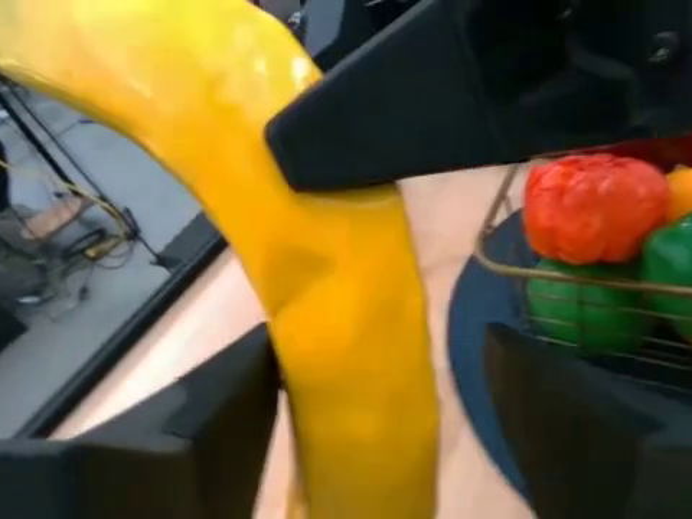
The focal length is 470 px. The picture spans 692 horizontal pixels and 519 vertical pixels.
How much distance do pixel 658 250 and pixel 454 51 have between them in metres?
0.22

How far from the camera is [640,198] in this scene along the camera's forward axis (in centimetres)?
24.8

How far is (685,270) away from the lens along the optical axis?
0.730ft

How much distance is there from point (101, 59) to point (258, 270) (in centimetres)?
4.1

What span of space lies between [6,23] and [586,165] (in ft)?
0.89

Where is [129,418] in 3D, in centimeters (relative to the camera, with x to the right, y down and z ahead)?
(-2.9, 2.2, 6.2)

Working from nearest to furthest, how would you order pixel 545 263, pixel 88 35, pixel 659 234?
pixel 88 35, pixel 659 234, pixel 545 263

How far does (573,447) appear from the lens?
7.1cm

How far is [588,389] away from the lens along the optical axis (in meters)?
0.07

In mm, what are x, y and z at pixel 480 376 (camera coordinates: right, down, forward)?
(97, 85, 336)

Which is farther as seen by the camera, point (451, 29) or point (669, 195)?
point (669, 195)

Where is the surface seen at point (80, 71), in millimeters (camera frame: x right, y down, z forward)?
(-42, -30, 73)

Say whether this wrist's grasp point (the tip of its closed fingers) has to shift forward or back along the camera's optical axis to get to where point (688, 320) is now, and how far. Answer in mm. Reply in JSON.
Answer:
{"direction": "forward", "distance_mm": 117}

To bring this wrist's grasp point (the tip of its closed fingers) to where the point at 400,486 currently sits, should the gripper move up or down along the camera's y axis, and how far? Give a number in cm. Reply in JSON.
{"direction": "down", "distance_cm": 2.2}

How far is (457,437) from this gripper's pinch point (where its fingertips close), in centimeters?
23.6

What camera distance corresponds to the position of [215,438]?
0.06 metres

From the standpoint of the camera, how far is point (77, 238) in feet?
8.84

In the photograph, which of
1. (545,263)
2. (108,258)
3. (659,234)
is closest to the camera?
(659,234)

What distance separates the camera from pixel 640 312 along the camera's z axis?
0.25 metres

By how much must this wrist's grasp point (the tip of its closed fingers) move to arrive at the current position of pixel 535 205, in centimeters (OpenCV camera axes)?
(10.3, -5.2, 16.7)

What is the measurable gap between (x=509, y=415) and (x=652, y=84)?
0.07 metres

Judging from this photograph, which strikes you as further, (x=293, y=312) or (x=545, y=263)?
(x=545, y=263)

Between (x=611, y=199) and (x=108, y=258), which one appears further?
(x=108, y=258)

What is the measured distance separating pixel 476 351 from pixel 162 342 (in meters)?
0.32

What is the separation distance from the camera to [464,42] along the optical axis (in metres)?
0.07

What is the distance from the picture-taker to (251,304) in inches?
18.90

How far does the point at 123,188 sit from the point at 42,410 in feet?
9.81
